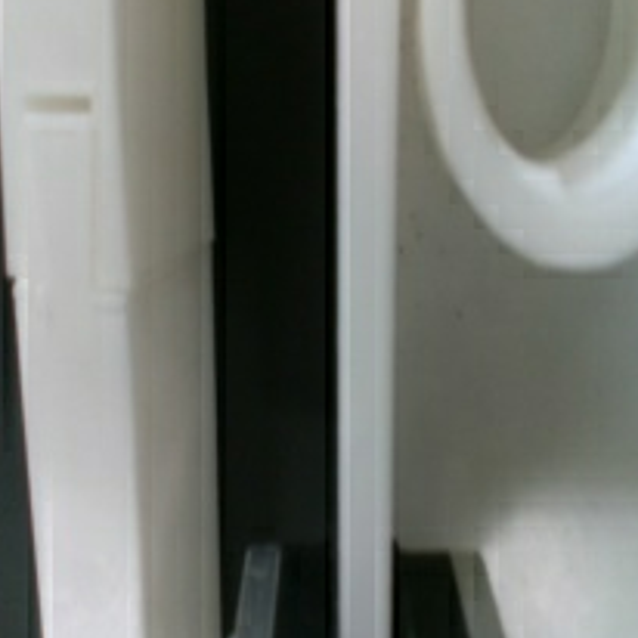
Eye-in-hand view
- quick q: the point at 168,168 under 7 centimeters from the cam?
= nope
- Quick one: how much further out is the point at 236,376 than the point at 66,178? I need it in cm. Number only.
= 3.0
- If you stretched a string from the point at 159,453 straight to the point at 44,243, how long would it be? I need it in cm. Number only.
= 2.6
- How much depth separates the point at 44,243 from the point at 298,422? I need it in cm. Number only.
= 2.6
